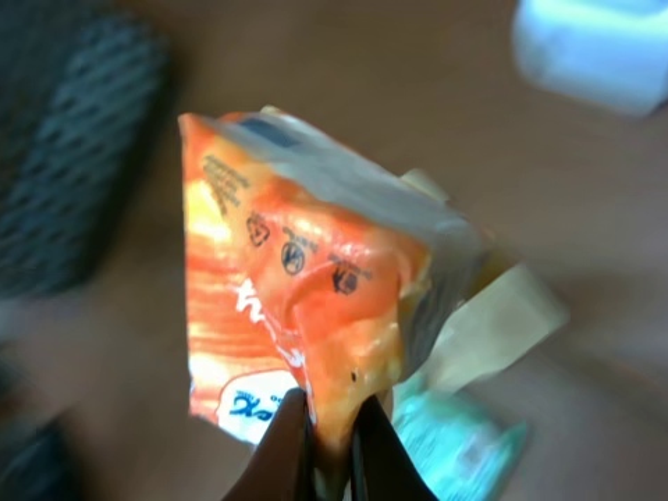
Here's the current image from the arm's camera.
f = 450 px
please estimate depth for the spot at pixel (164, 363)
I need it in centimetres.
It's 47.3 cm away.
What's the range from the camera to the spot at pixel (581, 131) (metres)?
I'd say 0.283 m.
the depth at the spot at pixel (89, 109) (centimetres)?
Roughly 47.1 cm.
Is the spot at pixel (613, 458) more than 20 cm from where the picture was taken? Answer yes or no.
Yes
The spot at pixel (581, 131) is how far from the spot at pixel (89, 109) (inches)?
The distance is about 18.1 in.
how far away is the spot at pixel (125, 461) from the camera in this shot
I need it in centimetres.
48.2 cm or so.
